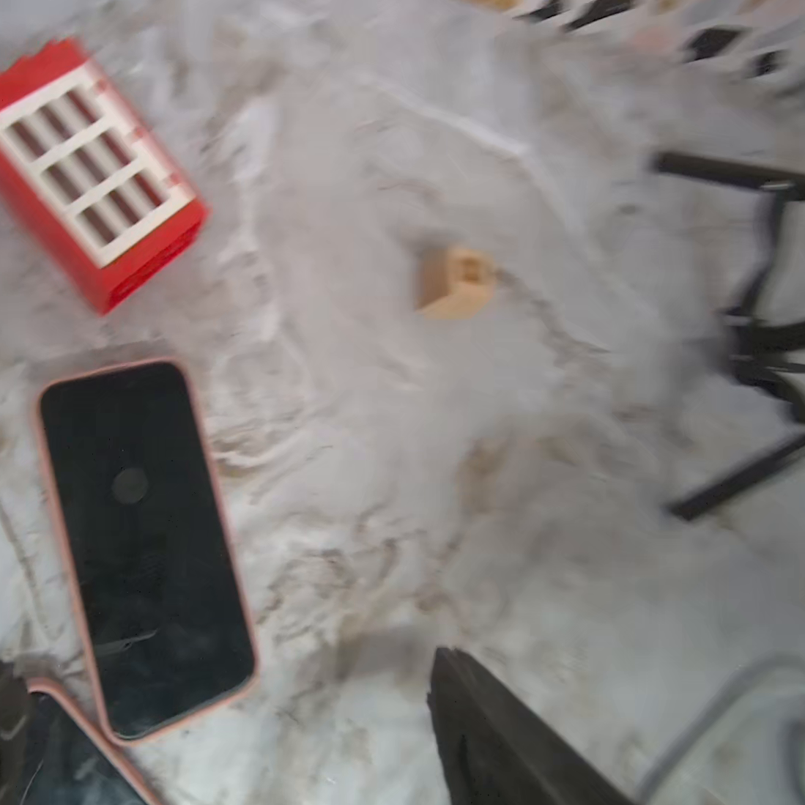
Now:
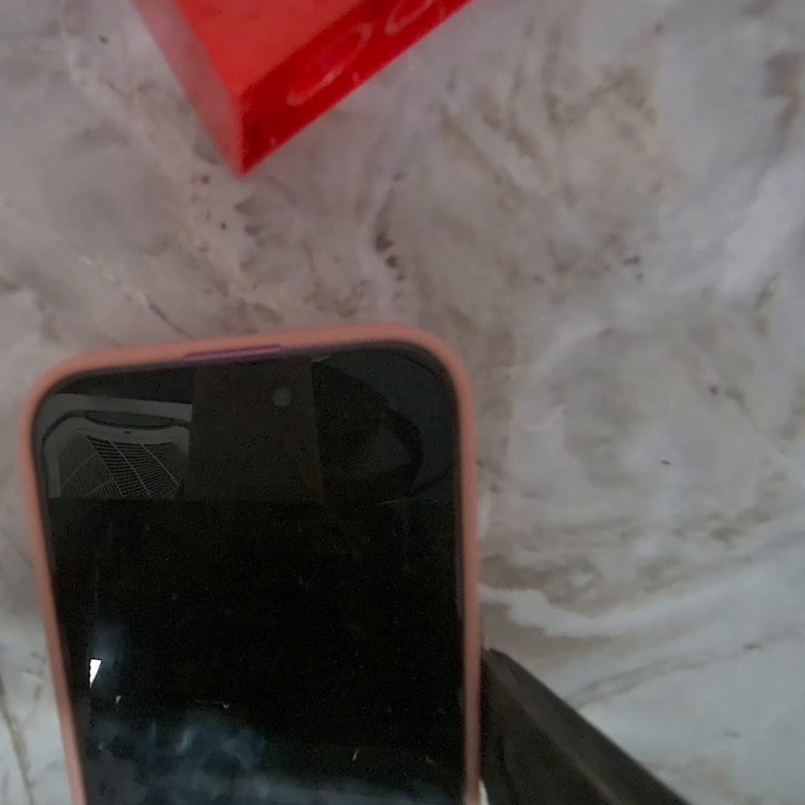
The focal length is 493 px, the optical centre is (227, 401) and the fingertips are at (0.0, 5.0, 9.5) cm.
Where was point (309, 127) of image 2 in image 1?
[126, 298]
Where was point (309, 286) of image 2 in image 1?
[132, 350]
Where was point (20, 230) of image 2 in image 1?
[17, 341]
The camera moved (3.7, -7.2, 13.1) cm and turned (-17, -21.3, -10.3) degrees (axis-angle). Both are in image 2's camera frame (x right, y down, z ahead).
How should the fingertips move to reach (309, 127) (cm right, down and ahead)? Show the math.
In image 1: (126, 298)
Lens distortion: small, but non-square pixels can throw off triangulation
Estimated depth ≈ 8.1 cm
Right of the camera ≈ 1.3 cm
Down from the camera ≈ -4.2 cm
From the fingertips = (right, down, depth) − fingertips = (1.3, -4.2, 8.1) − (0.0, 5.0, 9.5) = (1.3, -9.2, -1.4) cm
Would the fingertips close on that exact spot? no
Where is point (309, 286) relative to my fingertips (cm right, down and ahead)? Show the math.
In image 1: (132, 350)
Lens distortion: small
Corrected for the turn = (132, 350) rotated by (17, 21.3, 10.3) degrees = (344, 191)
Parallax in y = 191 − 286 = -95 px
Pixels from centre = 191 − 401 = -210 px
Depth = (focal length × move down − pixels from centre × move ahead) ÷ parallax = (493 × (-7.2) − (-210) × 13.1) ÷ (-95) = (-3549.6 − (-2751)) ÷ (-95) = -798.6 ÷ (-95) = 8.4 cm
Right of the camera ≈ 1.4 cm
Down from the camera ≈ -1.8 cm
From the fingertips = (right, down, depth) − fingertips = (1.4, -1.8, 8.4) − (0.0, 5.0, 9.5) = (1.4, -6.8, -1.1) cm
Would the fingertips close on that exact spot? no
